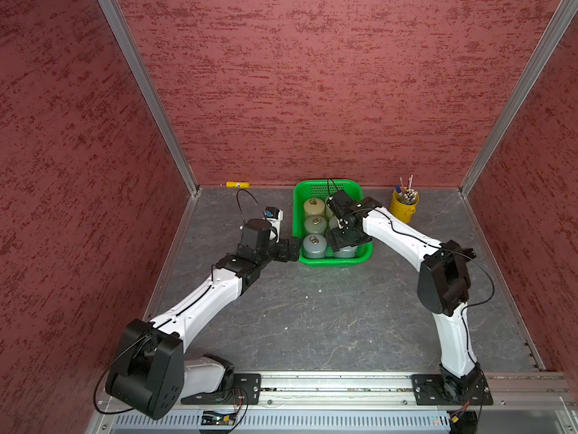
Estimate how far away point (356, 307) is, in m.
0.904
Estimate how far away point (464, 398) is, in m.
0.692
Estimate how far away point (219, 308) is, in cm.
54.9
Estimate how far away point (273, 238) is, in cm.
72.0
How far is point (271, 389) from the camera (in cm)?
76.7
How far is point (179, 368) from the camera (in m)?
0.434
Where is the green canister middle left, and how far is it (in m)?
(314, 224), 0.997 m
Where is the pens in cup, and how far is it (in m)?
(408, 196), 0.976 m
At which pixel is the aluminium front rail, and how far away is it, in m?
(302, 388), 0.768 m
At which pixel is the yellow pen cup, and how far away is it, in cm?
(405, 211), 105.1 cm
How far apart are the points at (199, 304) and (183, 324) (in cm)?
4.7
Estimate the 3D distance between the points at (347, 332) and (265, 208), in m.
0.445
